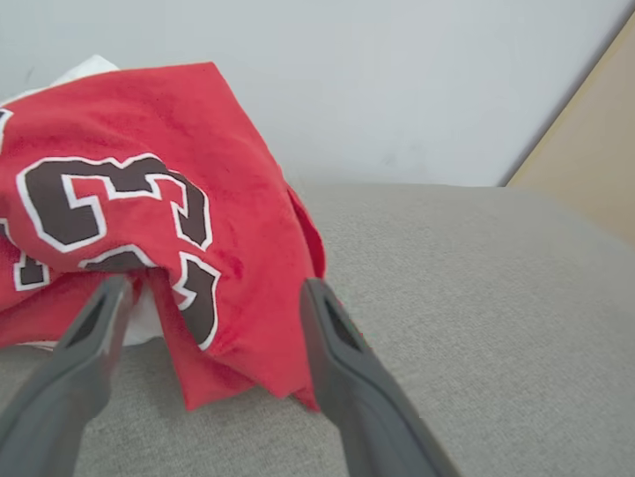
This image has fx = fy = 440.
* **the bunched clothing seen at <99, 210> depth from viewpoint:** 138 mm
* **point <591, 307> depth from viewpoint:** 447 mm
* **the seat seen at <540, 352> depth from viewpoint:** 357 mm
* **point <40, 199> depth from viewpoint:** 131 mm
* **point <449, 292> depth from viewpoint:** 383 mm
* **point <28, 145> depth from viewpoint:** 146 mm
